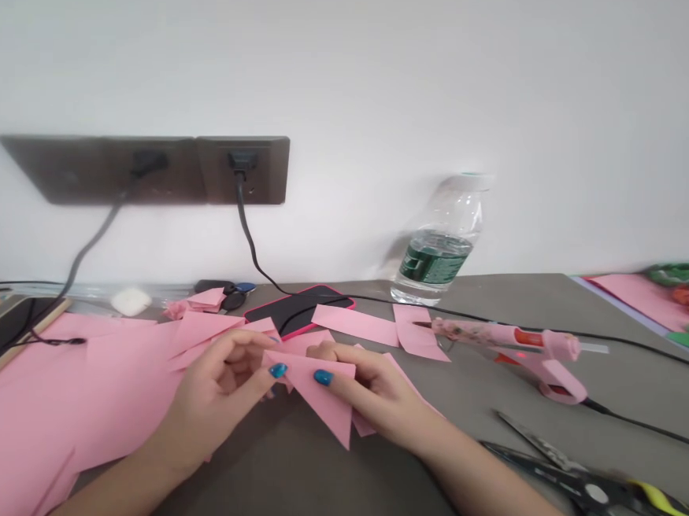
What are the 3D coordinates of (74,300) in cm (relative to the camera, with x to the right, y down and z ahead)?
(-37.2, 8.1, 24.9)

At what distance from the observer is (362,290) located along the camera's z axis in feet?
1.345

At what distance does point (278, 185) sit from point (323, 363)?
0.222 meters

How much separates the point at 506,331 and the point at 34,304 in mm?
621

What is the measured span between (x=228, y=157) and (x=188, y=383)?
0.254 meters

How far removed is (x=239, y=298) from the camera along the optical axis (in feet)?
1.075

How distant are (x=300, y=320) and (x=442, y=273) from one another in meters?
0.197

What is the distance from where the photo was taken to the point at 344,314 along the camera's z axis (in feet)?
1.104

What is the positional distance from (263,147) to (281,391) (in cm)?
29.8

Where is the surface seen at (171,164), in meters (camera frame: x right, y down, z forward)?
(-0.158, -0.119, 0.196)

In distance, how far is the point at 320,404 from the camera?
7.42 inches

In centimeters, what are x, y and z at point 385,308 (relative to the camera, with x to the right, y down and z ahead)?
(5.2, 9.1, 36.9)

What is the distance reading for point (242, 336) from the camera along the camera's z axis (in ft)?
0.625

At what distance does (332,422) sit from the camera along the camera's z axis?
0.615 ft

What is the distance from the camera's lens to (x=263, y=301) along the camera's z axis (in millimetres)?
340

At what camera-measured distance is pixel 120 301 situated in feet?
0.838

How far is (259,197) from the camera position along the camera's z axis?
0.824 ft
